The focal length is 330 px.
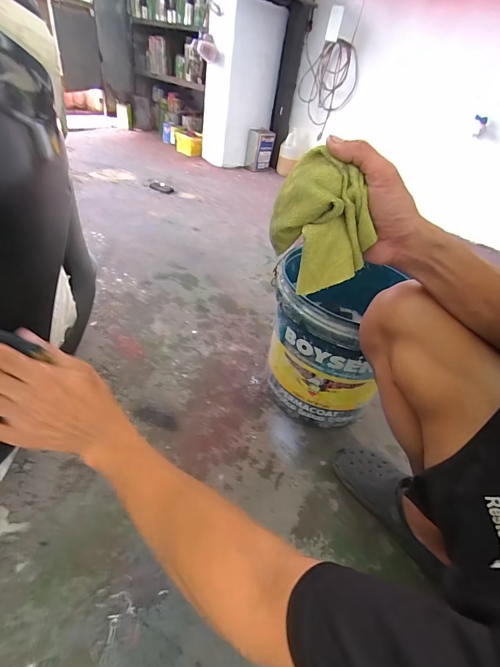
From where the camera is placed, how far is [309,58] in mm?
2244

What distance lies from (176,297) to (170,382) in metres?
0.379

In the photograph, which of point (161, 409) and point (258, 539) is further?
point (161, 409)

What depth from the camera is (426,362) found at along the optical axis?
0.410 meters

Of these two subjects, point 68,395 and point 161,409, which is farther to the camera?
point 161,409

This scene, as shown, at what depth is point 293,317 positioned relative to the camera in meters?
0.612

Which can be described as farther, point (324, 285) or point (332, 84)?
point (332, 84)

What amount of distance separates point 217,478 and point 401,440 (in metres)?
0.351

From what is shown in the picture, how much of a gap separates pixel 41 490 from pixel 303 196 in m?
0.635

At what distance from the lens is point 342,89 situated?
7.074ft

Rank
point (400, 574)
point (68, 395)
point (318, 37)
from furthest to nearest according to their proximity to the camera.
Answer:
1. point (318, 37)
2. point (400, 574)
3. point (68, 395)

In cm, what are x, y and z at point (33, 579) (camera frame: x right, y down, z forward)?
(-31.4, 35.7, 48.7)

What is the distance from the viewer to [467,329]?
0.401 m

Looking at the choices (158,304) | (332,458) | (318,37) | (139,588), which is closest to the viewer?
(139,588)

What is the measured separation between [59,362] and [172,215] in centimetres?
141.2

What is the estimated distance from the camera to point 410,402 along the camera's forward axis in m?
0.424

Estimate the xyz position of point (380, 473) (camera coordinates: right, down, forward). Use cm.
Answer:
(25.6, 27.3, 65.4)

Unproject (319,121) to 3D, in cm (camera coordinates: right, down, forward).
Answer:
(49.9, -151.4, 238.9)

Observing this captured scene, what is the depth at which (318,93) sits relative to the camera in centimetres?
230.1

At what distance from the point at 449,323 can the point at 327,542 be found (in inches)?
17.27

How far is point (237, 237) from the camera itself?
1560mm

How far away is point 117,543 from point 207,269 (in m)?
0.935

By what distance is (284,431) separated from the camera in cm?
75.5
